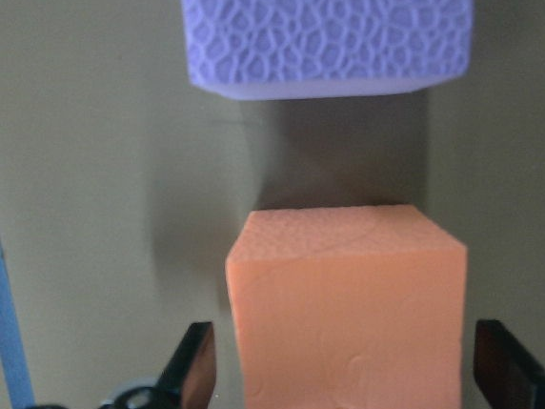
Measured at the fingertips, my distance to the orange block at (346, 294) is 56 mm.
